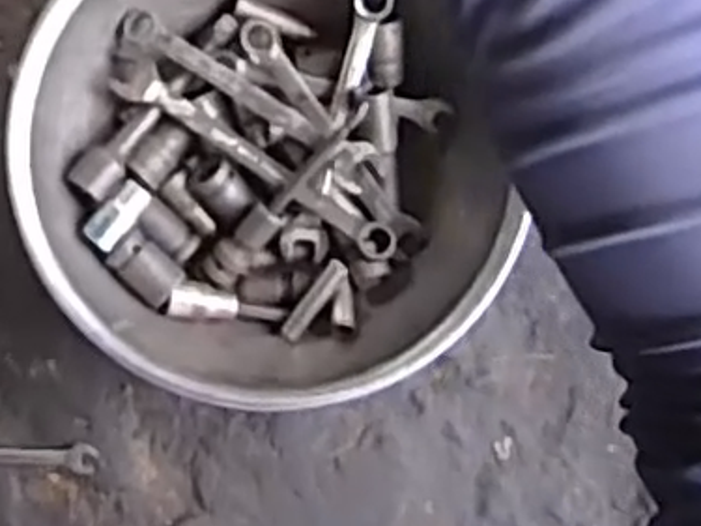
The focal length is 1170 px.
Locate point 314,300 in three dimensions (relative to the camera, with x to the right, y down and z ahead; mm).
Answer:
(-20, 21, 654)

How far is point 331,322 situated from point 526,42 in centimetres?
40.4

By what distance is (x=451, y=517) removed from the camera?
2.323 feet

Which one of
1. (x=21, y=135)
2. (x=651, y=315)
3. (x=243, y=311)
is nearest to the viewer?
(x=651, y=315)

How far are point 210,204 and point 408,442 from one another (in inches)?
7.34

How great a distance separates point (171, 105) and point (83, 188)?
0.066m

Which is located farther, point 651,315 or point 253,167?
point 253,167

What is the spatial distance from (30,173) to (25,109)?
3.3 cm

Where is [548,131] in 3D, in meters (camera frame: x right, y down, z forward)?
(0.045, -0.029, 0.265)

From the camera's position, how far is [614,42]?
0.813ft

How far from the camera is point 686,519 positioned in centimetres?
27.8

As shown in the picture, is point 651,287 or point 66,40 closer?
point 651,287

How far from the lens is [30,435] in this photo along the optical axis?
2.214ft

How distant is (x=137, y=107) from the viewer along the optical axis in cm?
65.0

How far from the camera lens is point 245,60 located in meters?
0.641

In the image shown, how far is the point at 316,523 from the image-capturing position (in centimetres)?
69.4

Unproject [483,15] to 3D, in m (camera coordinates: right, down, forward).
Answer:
(0.030, -0.055, 0.262)

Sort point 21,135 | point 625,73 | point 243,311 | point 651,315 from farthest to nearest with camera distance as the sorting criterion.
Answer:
1. point 243,311
2. point 21,135
3. point 651,315
4. point 625,73

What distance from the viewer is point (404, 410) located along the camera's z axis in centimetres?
69.8

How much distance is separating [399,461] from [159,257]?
19.0 centimetres

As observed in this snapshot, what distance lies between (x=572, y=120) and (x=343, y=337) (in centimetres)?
40.1

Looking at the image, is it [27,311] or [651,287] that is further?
[27,311]

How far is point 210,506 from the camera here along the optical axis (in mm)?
685
